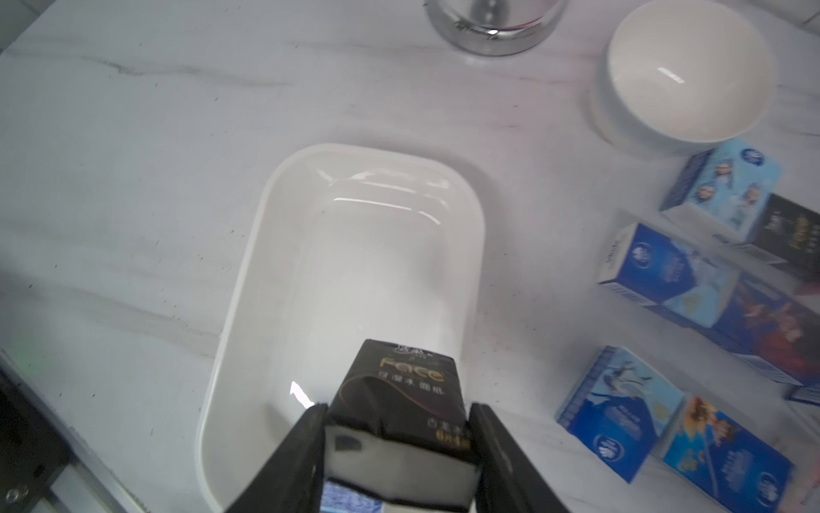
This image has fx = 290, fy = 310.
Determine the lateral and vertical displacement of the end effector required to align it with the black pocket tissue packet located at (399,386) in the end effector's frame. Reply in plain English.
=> 0.1 cm left and 0.9 cm up should do it.
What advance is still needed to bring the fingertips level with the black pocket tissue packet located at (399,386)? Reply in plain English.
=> 0.5 cm along the approach axis.
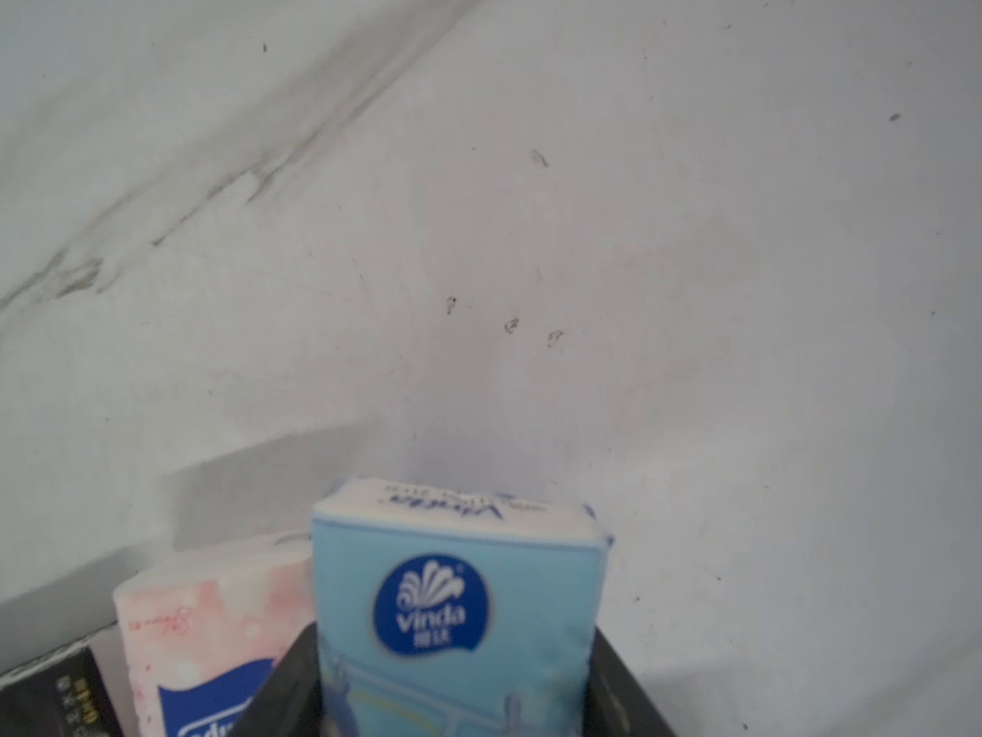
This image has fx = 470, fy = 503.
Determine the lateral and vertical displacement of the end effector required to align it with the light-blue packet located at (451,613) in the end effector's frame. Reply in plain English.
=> 0.1 cm left and 2.6 cm up should do it.
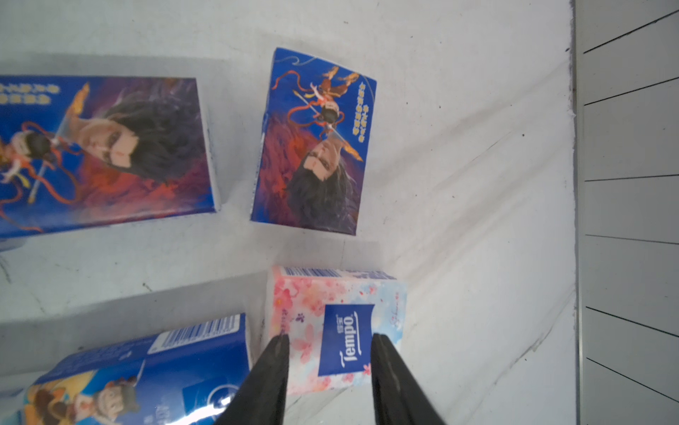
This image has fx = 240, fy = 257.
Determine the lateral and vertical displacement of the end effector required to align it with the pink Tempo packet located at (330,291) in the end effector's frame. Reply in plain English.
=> 0.1 cm left and 0.6 cm up should do it.
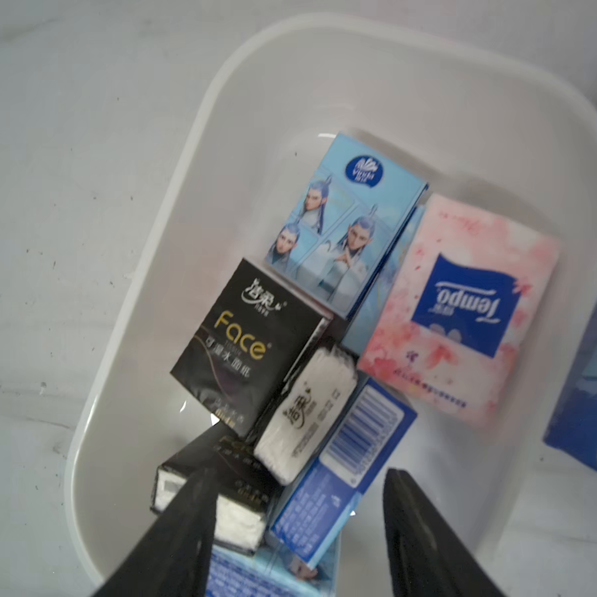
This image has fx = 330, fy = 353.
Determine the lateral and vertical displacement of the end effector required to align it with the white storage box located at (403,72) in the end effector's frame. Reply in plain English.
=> 4.2 cm right and 10.5 cm up should do it.
